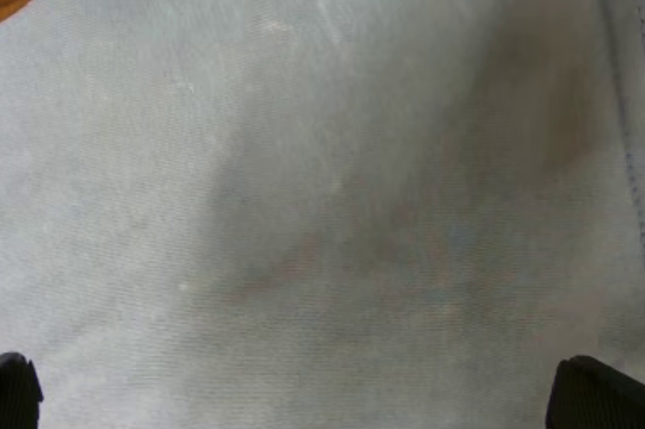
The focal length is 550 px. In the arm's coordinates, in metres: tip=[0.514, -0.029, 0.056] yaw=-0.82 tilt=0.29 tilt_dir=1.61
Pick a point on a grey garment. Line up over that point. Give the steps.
Grey garment: pixel (326, 173)
Where the gripper would land: (342, 260)
Gap right in the image ≈ -0.005 m
Gap up in the image ≈ 0.024 m
Image right, in the arm's axes = (cos(yaw), sin(yaw)) = (cos(-0.82), sin(-0.82)) = (0.682, -0.731)
Image up, in the arm's axes = (-sin(yaw), cos(yaw)) = (0.731, 0.682)
Move = gap right * image right + gap up * image up = -0.005 * (0.682, -0.731) + 0.024 * (0.731, 0.682) = (0.014, 0.020) m
New position = tip + move = (0.514, -0.029) + (0.014, 0.020) = (0.528, -0.009) m
Distance to move = sqrt(0.014^2 + 0.020^2) = 0.024 m
Lined up before the move (within 0.02 m)? 0.024 >= 0.02, so no
